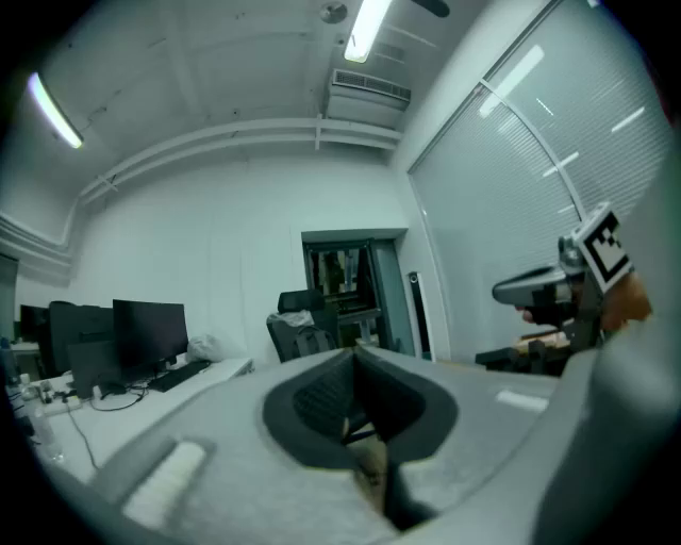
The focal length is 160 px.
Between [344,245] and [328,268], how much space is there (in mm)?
419

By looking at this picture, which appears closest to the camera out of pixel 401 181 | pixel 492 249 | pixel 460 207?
pixel 492 249

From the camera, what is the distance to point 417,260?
6.045 feet

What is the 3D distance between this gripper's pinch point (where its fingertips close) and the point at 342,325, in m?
1.81

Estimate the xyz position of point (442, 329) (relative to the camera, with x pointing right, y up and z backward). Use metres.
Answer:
(1.028, -0.629, -1.524)

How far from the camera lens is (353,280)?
2.28m

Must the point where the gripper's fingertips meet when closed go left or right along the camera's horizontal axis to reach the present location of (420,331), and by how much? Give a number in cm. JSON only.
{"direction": "right", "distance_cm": 57.5}

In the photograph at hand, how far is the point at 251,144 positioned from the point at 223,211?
1111 millimetres

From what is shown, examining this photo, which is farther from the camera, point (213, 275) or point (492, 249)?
point (213, 275)

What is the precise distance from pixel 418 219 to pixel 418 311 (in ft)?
3.63

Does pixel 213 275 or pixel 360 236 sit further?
pixel 360 236

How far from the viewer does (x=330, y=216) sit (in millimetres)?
1728

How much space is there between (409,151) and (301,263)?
73.86 inches

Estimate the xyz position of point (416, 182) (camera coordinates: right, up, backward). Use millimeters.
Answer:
(853, 1080, -1720)

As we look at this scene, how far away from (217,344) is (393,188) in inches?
108.50

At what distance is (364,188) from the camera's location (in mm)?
1931

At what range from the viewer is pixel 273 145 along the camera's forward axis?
180.0cm

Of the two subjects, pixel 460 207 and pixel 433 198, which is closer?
pixel 460 207

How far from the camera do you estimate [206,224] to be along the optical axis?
1.42 m

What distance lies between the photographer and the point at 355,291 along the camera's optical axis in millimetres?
2257

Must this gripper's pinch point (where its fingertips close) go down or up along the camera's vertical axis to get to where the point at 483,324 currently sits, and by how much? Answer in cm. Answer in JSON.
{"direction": "down", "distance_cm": 41.8}

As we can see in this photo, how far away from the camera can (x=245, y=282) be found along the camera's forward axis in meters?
1.40

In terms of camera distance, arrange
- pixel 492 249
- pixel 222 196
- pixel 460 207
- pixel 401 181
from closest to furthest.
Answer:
pixel 492 249
pixel 460 207
pixel 222 196
pixel 401 181

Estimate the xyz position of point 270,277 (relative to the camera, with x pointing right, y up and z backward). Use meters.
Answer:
(-0.730, -0.060, -1.465)

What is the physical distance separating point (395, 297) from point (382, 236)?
0.85 m

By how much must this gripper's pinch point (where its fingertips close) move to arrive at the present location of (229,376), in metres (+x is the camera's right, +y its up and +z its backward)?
(-0.774, -0.636, -0.691)

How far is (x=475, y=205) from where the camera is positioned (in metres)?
1.10
